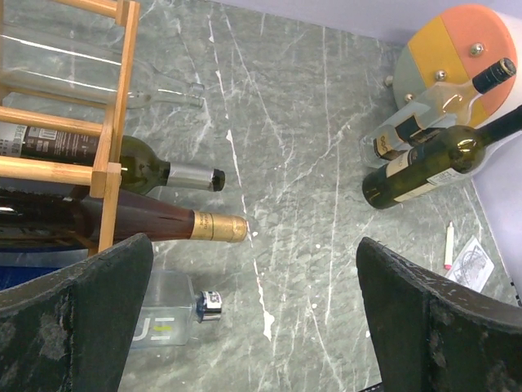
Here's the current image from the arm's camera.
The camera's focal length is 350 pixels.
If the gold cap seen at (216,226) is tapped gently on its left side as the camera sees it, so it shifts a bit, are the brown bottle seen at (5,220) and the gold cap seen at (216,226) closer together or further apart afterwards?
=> Further apart
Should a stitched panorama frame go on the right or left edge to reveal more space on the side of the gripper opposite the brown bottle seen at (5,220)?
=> Right
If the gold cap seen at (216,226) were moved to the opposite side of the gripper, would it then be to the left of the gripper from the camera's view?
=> No
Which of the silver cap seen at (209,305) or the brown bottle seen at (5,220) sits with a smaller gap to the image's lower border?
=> The silver cap
